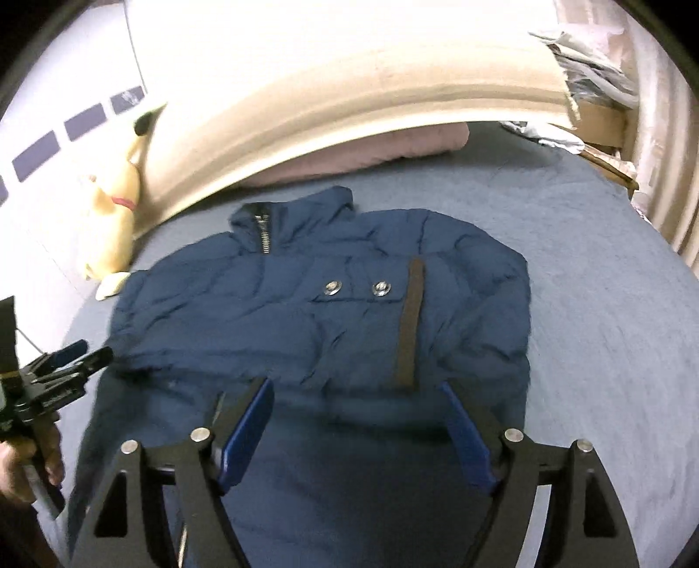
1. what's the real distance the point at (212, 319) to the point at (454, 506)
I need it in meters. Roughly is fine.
0.25 meters
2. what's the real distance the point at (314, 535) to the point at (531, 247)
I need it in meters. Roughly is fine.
0.34 meters
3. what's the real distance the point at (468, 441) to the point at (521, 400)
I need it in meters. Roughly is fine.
0.09 meters
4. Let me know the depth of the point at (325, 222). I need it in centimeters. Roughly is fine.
29 centimeters
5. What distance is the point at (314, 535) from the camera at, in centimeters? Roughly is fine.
11 centimeters
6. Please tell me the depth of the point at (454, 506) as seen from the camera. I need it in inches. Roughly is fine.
4 inches
